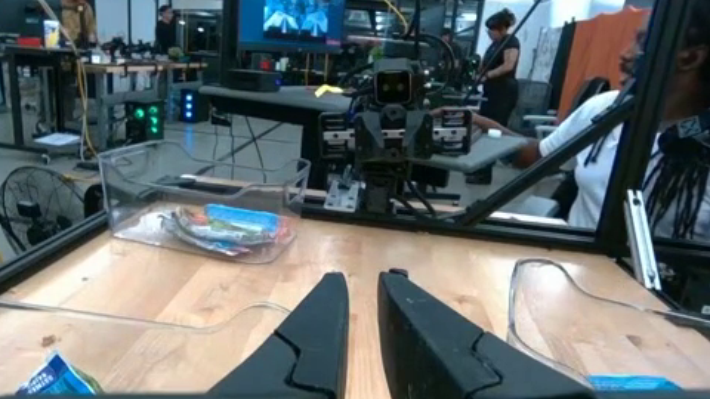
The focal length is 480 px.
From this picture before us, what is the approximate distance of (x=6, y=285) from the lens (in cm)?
45.1

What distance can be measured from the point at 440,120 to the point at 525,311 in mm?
242

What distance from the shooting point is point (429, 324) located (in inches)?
3.04

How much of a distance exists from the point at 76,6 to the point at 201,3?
147.4cm

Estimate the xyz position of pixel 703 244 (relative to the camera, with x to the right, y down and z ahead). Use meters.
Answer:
(0.562, 0.073, 0.819)

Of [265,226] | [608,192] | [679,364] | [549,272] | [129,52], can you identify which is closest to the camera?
[679,364]

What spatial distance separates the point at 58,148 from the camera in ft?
10.826

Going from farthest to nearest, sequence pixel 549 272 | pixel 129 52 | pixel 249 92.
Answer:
pixel 129 52 → pixel 249 92 → pixel 549 272

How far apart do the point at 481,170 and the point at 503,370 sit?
3.647 ft

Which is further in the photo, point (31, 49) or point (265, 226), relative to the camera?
point (31, 49)

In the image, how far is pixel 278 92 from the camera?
1.361 metres

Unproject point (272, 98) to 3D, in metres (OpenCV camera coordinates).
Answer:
(-0.214, -0.262, 1.227)

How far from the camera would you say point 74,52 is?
10.959 feet

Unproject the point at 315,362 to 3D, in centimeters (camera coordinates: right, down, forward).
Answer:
(-0.5, 2.2, 6.4)

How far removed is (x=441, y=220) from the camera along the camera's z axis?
791 mm

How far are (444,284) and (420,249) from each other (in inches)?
4.29

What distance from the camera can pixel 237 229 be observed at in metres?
0.601

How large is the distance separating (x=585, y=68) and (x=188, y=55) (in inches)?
130.46

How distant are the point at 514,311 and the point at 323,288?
19.95 inches

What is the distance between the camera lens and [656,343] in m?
0.523

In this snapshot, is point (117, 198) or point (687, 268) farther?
point (687, 268)

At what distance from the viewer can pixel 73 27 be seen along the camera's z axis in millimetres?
3443

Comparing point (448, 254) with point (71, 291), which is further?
point (448, 254)
